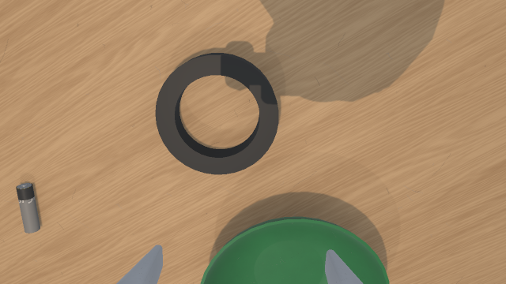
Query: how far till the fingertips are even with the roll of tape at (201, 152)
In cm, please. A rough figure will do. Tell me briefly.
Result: 20 cm in the pointing direction.
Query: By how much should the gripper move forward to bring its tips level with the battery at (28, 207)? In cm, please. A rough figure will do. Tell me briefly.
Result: Estimated 21 cm.
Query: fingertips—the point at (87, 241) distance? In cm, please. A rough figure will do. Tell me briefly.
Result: It's 31 cm.
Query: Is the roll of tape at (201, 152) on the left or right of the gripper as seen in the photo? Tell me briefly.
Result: Left, that's it.
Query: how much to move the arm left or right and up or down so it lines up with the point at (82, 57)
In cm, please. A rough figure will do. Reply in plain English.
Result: 15 cm to the left and 6 cm up, then it's aligned.
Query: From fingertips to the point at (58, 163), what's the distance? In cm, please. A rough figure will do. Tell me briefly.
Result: 29 cm away.
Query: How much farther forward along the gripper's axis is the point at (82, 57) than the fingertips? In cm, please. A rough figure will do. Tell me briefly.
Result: 22 cm.
